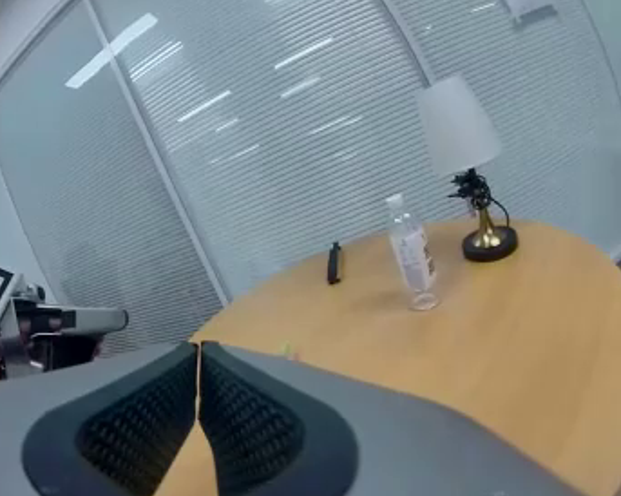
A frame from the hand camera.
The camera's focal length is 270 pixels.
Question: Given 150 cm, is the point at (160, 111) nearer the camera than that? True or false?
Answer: true

